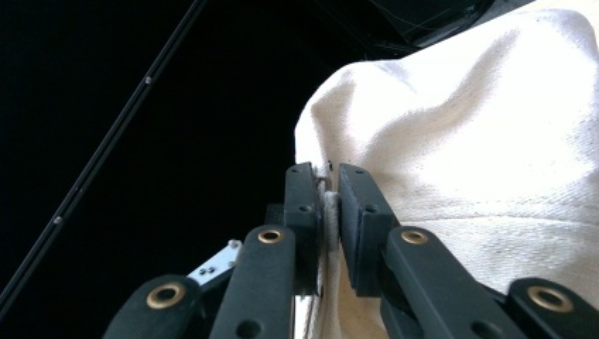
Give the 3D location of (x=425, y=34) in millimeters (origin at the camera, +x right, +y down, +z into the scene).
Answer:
(663, -704, 1596)

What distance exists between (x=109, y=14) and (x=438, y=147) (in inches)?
47.02

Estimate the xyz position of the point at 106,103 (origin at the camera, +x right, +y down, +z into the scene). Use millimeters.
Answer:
(-634, -216, 1006)

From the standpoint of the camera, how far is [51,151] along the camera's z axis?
0.939 meters

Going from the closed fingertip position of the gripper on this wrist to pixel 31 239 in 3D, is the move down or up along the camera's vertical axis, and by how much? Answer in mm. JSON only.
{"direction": "down", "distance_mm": 206}

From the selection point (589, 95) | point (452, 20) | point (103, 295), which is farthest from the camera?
point (452, 20)

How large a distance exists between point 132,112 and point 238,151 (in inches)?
15.45

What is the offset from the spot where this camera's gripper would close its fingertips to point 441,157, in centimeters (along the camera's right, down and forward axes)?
(7.3, -1.3, 6.4)

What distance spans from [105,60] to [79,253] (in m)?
0.634

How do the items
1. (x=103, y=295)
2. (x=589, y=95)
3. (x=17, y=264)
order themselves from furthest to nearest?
(x=103, y=295), (x=17, y=264), (x=589, y=95)

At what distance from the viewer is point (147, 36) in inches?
41.71

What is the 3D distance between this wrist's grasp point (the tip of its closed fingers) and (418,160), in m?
0.089

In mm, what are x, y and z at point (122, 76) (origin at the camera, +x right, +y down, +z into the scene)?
(-595, -310, 1026)

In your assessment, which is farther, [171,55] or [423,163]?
[171,55]

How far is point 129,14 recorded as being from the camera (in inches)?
40.53

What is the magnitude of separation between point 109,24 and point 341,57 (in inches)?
36.75

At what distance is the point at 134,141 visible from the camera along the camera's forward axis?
1.048 m

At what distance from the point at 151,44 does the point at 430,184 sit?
3.798 feet

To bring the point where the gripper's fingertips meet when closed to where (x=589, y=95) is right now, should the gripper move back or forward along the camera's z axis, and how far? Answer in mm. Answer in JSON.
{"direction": "forward", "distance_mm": 34}

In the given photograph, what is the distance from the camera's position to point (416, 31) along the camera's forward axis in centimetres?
158.4

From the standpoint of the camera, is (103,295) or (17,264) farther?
(103,295)

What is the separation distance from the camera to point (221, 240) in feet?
3.930

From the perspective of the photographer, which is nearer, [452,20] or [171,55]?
[171,55]

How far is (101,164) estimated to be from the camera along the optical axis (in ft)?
3.273

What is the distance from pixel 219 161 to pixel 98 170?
0.399 metres

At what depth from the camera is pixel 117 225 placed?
102.9 centimetres

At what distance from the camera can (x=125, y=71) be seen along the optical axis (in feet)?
3.380
